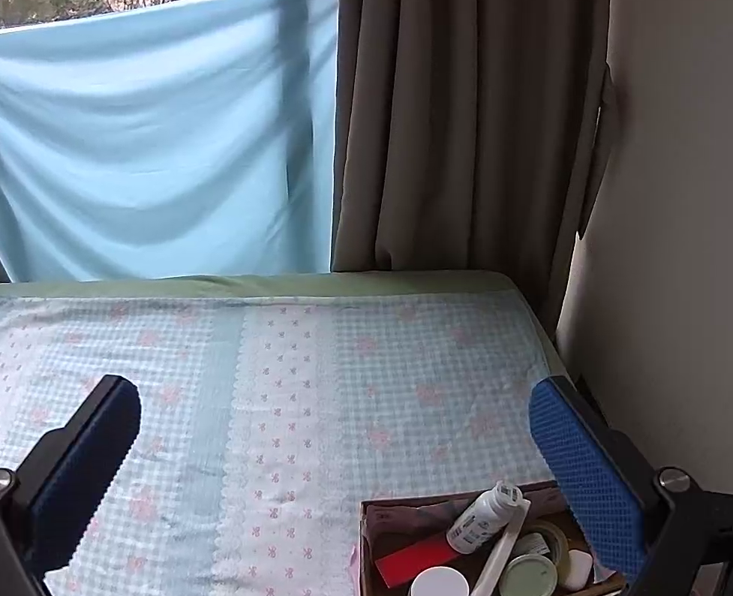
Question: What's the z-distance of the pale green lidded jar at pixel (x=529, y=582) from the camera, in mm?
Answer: Approximately 437 millimeters.

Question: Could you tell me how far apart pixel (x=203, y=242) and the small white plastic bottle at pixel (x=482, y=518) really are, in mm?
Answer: Approximately 1008 millimeters.

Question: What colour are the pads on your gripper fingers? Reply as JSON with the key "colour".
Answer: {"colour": "blue"}

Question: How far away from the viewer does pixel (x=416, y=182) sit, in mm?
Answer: Approximately 941 millimeters.

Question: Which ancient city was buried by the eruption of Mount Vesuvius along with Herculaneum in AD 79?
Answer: Pompeii was buried along with Herculaneum in AD 79.

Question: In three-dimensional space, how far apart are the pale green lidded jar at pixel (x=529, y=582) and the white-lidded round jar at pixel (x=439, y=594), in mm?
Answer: Approximately 105 millimeters.

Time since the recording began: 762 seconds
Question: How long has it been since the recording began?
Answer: It has been 762 seconds since the recording began.

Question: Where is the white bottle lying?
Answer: In the open box

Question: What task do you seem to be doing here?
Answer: I seem to be reaching towards a box of small items, perhaps to pick something up or put something away.

